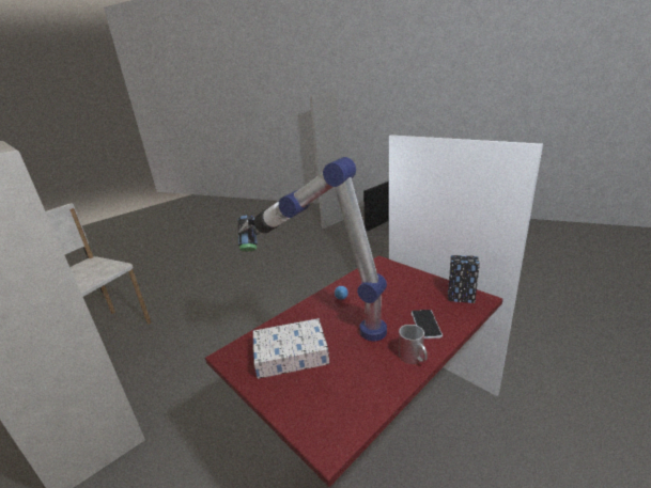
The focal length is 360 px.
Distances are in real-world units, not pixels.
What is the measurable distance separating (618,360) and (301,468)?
1693 millimetres

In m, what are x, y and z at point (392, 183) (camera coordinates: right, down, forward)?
(0.324, -0.292, 1.737)

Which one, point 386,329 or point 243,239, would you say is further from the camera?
point 243,239

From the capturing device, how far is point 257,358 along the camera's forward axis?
44.41 inches

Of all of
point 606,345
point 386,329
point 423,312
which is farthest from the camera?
point 606,345

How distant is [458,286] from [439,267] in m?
0.325

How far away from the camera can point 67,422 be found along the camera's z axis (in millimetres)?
1394

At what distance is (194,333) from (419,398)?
4.792ft

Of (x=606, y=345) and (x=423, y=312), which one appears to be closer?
(x=423, y=312)

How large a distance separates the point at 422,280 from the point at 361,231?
0.589 m

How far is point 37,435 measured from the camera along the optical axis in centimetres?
133.1

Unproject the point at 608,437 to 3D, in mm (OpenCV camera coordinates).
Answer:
(1180, 806, 1510)

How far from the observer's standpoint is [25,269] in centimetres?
117.9

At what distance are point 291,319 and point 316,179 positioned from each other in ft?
1.911

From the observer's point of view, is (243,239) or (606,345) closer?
(243,239)

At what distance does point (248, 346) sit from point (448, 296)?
79.8cm

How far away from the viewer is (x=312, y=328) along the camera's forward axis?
1.242 metres

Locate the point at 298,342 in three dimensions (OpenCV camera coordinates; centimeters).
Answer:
(-8.7, 32.4, 118.2)

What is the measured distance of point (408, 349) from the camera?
44.08 inches

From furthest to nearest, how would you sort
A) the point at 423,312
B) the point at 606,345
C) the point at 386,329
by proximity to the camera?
the point at 606,345
the point at 423,312
the point at 386,329

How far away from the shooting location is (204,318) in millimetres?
2496

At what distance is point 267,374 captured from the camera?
1135mm

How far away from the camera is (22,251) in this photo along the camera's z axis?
3.816 feet
